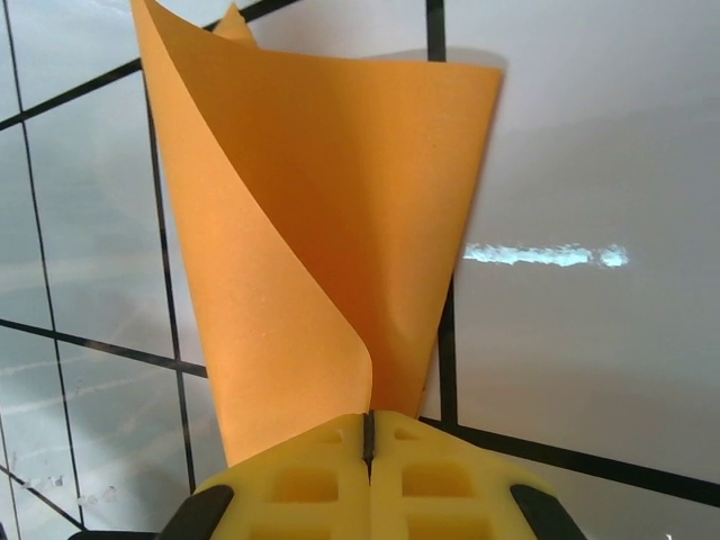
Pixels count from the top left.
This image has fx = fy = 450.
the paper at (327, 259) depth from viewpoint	9.2 cm.
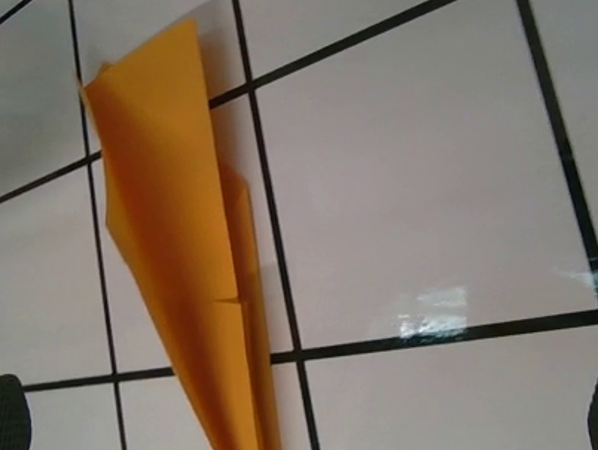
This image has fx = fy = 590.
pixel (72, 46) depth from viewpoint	28.3 cm.
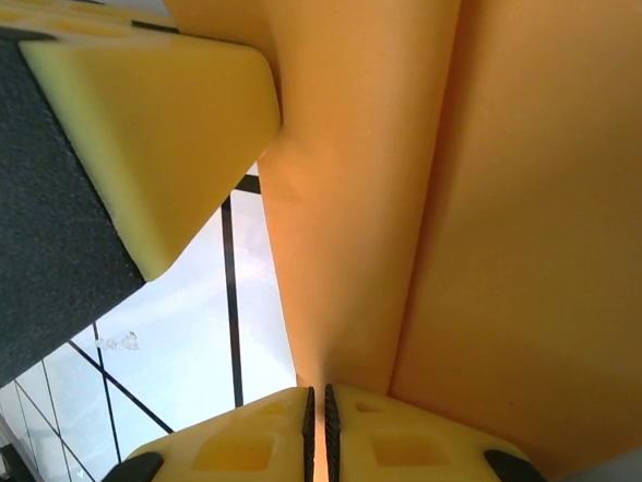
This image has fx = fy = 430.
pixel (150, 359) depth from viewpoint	15.6 cm.
